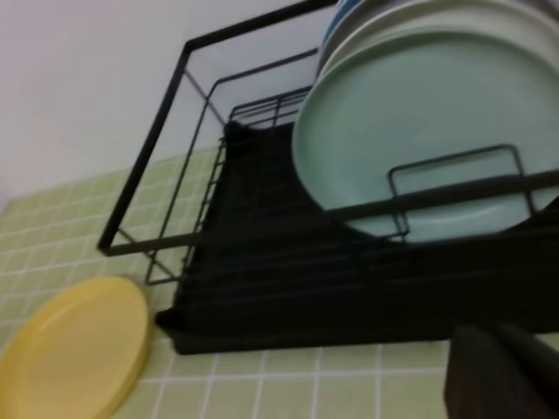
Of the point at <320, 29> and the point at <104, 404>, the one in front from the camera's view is the point at <104, 404>.
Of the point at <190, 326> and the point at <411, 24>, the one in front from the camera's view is the point at <411, 24>.
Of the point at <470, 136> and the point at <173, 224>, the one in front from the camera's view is the point at <470, 136>.
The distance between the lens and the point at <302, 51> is 592 millimetres.
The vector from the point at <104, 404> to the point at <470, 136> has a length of 363 millimetres.
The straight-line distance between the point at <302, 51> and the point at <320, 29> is 32 millimetres.
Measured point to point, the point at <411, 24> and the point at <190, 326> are 300 millimetres apart.
